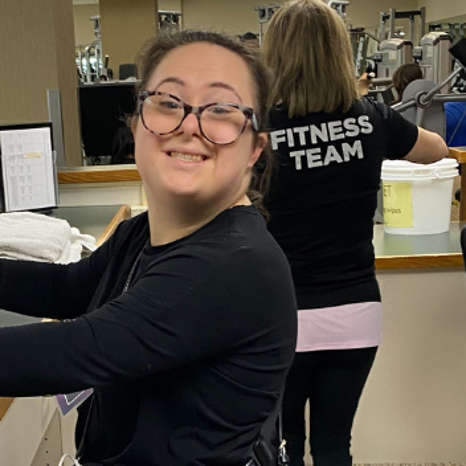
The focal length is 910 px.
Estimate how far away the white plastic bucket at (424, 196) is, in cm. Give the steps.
Opposite edges: (381, 174), (458, 174)
True size ≈ 27.5 cm
Size in pixels = 458 - 381 = 77 px
Depth = focal length * true size / size in pixels = 910 * 27.5 / 77 = 325.0 cm
